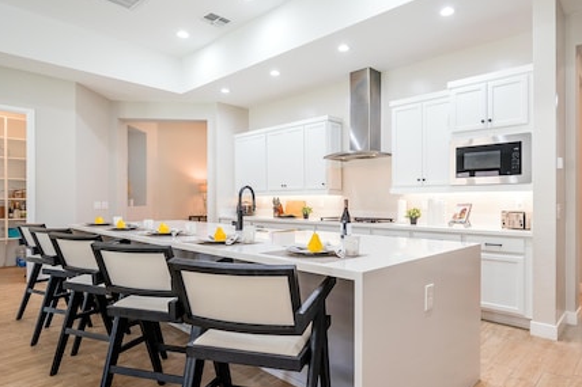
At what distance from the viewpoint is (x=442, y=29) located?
3818 millimetres

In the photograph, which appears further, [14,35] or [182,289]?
[14,35]

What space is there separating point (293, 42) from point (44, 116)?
380cm

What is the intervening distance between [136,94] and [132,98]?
0.33 m

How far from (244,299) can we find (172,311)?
35 centimetres

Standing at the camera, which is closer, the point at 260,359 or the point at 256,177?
the point at 260,359

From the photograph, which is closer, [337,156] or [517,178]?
[517,178]

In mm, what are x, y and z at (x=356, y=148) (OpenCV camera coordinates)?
(898, -580, 5076)

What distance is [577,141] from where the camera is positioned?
338 centimetres

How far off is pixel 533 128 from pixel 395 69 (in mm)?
2294

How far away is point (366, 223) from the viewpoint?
439 cm

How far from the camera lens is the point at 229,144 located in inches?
276

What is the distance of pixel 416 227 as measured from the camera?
3.83 metres

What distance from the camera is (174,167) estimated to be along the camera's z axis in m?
9.65

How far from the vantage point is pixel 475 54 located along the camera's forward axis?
420 centimetres

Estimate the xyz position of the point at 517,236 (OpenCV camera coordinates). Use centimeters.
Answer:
(198, 38, 311)

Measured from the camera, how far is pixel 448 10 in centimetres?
342

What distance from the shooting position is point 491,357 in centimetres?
254

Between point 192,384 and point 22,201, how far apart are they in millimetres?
7274

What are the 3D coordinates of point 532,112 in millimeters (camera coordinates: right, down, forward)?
(2136, -717, 3228)

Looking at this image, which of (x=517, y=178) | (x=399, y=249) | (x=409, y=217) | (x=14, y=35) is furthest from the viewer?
(x=14, y=35)

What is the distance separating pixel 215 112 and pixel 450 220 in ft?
14.9

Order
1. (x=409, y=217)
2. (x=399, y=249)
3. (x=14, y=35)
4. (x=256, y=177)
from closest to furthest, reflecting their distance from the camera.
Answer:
(x=399, y=249)
(x=409, y=217)
(x=14, y=35)
(x=256, y=177)
